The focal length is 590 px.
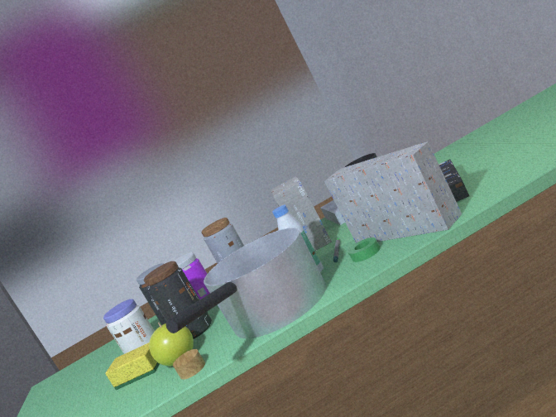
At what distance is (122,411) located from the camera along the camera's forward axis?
102.1 centimetres

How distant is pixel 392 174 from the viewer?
1067 mm

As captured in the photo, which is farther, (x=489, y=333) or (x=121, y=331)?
(x=489, y=333)

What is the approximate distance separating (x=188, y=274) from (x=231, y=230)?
0.505 feet

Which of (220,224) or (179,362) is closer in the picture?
(179,362)

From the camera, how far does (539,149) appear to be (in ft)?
3.948

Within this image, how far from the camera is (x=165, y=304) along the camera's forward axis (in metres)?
1.160

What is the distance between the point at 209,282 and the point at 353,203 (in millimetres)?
321

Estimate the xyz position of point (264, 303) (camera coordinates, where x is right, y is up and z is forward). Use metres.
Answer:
(-0.023, -0.162, 1.001)

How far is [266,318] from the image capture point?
1.009 meters

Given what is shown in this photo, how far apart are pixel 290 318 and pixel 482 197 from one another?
17.12 inches

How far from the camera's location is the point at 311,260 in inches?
41.98

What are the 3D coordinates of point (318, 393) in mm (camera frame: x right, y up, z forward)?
(181, -817, 2591)

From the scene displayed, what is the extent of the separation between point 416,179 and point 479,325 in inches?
64.37

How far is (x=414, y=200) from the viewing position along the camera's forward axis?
3.493 feet

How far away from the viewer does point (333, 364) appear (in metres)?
2.766
